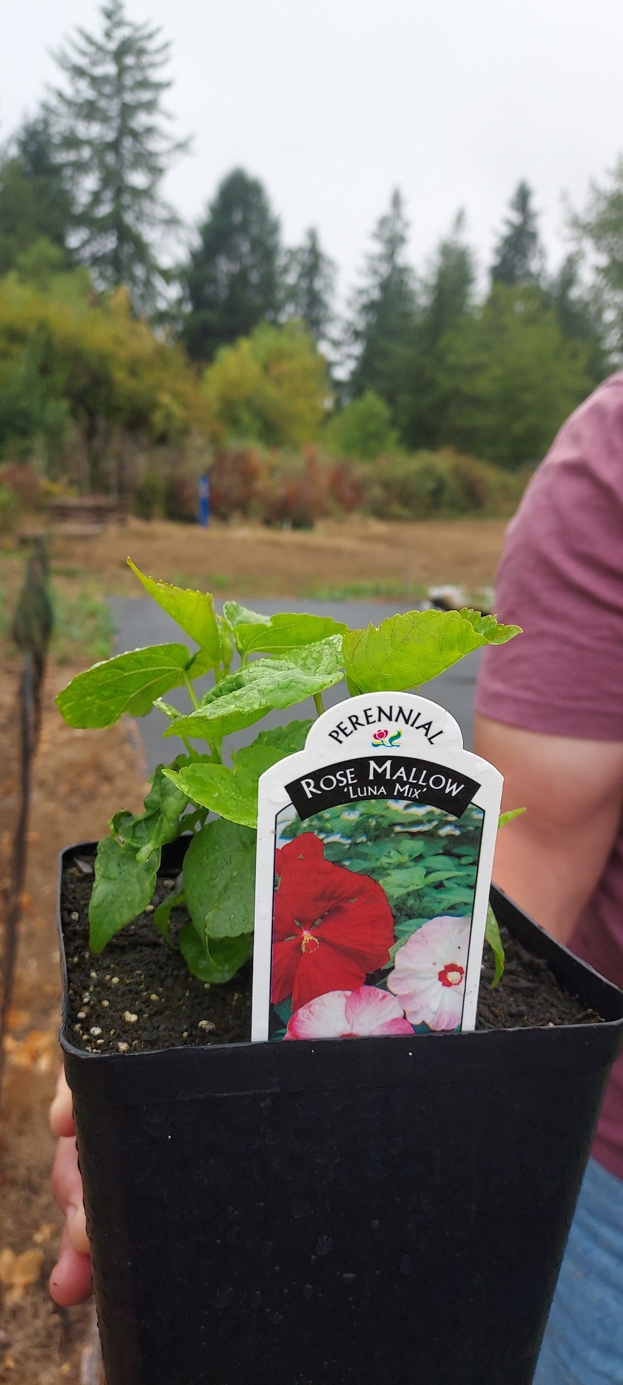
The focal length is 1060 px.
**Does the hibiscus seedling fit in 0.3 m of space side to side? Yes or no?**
yes

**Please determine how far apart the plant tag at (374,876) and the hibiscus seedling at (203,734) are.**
About 0.073 m, straight-line.

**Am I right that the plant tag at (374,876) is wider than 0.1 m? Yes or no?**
no

